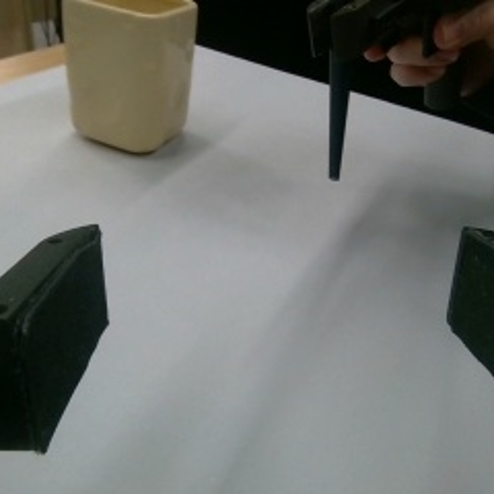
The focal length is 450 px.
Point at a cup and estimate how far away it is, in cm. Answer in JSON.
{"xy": [130, 36], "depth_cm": 31.2}
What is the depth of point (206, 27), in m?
0.731
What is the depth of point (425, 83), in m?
0.302
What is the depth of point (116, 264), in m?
0.276
